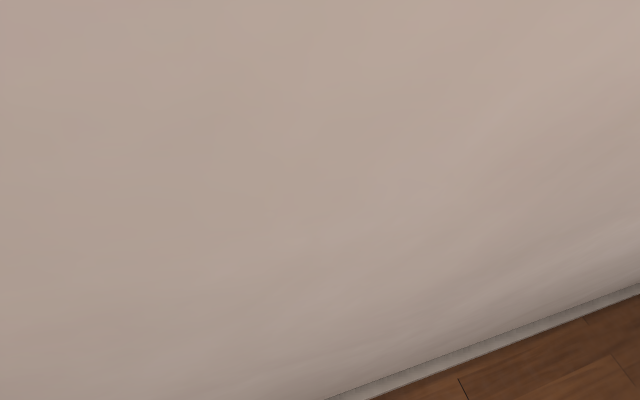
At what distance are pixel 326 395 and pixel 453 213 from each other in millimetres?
944

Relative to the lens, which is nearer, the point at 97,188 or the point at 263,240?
the point at 97,188

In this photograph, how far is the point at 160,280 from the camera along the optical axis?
0.21 meters

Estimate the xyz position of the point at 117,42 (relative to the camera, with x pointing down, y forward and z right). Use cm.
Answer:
(-4.6, 10.2, -5.9)

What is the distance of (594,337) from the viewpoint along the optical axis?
1.56 metres

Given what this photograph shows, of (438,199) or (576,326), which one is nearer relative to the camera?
(438,199)

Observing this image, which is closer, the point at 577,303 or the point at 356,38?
the point at 356,38

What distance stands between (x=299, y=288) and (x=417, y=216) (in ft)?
0.38

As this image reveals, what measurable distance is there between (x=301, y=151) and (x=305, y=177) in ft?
0.07

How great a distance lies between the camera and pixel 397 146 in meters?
0.19

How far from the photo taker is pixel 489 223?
1.085 ft

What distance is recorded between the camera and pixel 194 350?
0.34m

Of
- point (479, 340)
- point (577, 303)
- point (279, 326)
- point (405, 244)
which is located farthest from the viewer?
point (577, 303)

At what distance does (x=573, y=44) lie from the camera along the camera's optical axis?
0.17 metres

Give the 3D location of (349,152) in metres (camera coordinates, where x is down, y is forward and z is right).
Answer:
(-0.024, 0.178, 0.015)

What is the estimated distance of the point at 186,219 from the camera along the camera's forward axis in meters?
0.18

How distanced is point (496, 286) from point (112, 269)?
574 millimetres

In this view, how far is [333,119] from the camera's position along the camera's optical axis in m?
0.16

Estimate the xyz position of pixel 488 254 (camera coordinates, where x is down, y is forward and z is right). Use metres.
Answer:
(0.064, 0.414, 0.197)

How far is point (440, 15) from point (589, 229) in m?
0.49

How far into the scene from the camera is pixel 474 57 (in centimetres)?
15.5

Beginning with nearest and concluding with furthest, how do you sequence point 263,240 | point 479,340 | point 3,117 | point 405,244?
point 3,117 → point 263,240 → point 405,244 → point 479,340
